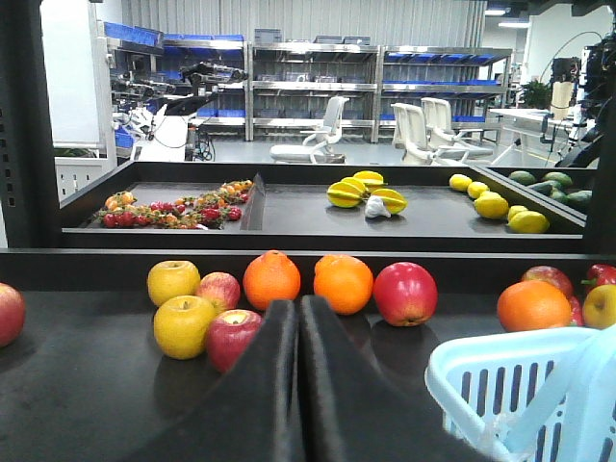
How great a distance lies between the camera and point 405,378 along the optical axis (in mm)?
593

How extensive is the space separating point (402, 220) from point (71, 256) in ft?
2.538

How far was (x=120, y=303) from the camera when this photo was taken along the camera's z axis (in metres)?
0.763

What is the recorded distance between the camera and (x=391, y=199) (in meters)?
1.235

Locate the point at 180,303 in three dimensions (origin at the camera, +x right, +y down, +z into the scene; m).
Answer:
(-0.149, 0.120, 0.625)

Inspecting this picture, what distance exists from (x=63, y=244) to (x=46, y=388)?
38.0 centimetres

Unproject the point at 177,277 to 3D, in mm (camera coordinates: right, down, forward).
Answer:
(-177, 99, 721)

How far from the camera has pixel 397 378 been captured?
1.938 feet

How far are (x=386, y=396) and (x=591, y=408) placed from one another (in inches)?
9.37

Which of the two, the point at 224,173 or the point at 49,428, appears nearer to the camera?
the point at 49,428

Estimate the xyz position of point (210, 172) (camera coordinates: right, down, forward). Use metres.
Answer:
(-0.274, -0.128, 1.543)

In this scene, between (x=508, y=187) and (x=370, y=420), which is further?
(x=508, y=187)

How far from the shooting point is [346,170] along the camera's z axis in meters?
1.559

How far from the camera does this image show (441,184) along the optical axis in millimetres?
1582

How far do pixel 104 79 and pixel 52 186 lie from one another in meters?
0.677

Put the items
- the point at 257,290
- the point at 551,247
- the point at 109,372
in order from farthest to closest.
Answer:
1. the point at 551,247
2. the point at 257,290
3. the point at 109,372

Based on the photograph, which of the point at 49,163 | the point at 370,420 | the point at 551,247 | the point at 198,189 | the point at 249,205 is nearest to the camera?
the point at 370,420

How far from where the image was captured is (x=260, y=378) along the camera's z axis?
79 millimetres

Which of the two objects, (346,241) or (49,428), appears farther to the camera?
(346,241)

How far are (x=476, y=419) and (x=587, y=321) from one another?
19.45 inches

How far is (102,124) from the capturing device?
1.385 metres

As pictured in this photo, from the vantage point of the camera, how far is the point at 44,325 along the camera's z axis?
68.8 cm

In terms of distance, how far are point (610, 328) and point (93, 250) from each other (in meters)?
0.739
